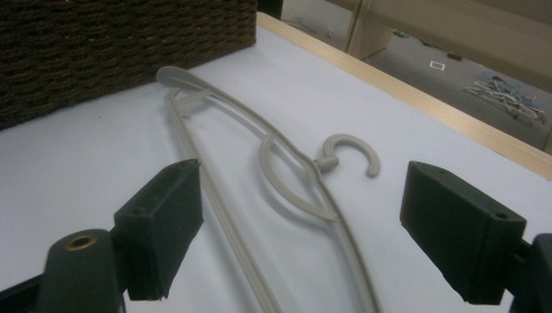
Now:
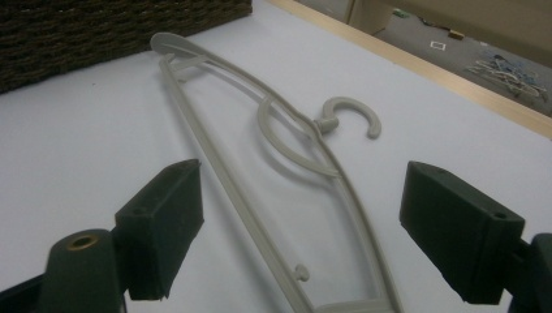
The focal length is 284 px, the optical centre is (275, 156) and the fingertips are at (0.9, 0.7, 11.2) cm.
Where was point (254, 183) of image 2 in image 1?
[254, 224]
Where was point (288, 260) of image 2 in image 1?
[286, 308]
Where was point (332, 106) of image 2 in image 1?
[333, 143]
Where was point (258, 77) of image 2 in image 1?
[259, 113]
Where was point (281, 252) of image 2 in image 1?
[280, 299]
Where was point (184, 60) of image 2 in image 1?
[188, 94]
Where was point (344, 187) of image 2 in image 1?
[343, 233]
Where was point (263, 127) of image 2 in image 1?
[264, 165]
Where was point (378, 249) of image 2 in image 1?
[376, 299]
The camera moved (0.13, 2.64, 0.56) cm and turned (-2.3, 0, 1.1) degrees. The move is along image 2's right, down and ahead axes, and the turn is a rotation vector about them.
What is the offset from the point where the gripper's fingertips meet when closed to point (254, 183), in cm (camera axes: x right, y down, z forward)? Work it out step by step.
In image 1: (254, 224)
Lens distortion: small
With the camera's turn undone = (254, 224) rotated by (2.3, 0, -1.1) degrees = (255, 212)
Shift in y = 212 - 183 = 29 px
Pixels from centre = 212 - 156 = 56 px
Depth = (focal length * move down - pixels from centre * move ahead) / shift = (284 * 2.64 - 56 * 0.56) / 29 = (749.76 - 31.36) / 29 = 718.4 / 29 = 24.8 cm
Right of the camera = (x - centre x) * depth / focal length = (254 - 275) * 24.8 / 284 = -1.8 cm
Down from the camera = (y - centre y) * depth / focal length = (183 - 156) * 24.8 / 284 = 2.4 cm
From the fingertips = (right, down, depth) - fingertips = (-1.8, 2.4, 24.8) - (0.9, 0.7, 11.2) = (-2.7, 1.7, 13.6) cm
Between the fingers? no
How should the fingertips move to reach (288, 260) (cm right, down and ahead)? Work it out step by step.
In image 1: (286, 308)
Lens distortion: small
With the camera's turn undone = (286, 308) rotated by (2.3, 0, -1.1) degrees = (289, 293)
Shift in y = 293 - 260 = 33 px
Pixels from centre = 293 - 156 = 137 px
Depth = (focal length * move down - pixels from centre * move ahead) / shift = (284 * 2.64 - 137 * 0.56) / 33 = (749.76 - 76.72) / 33 = 673.04 / 33 = 20.4 cm
Right of the camera = (x - centre x) * depth / focal length = (288 - 275) * 20.4 / 284 = 0.9 cm
Down from the camera = (y - centre y) * depth / focal length = (260 - 156) * 20.4 / 284 = 7.5 cm
From the fingertips = (right, down, depth) - fingertips = (0.9, 7.5, 20.4) - (0.9, 0.7, 11.2) = (0.0, 6.8, 9.2) cm
Between the fingers? no
